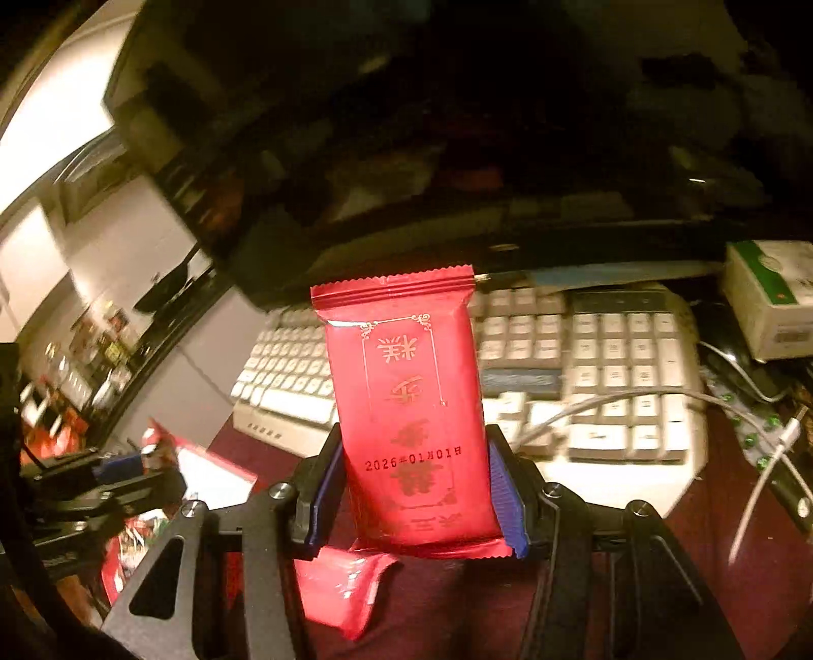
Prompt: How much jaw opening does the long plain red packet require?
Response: About 4.8cm.

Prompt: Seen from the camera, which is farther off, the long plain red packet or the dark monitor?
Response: The dark monitor is the farther one.

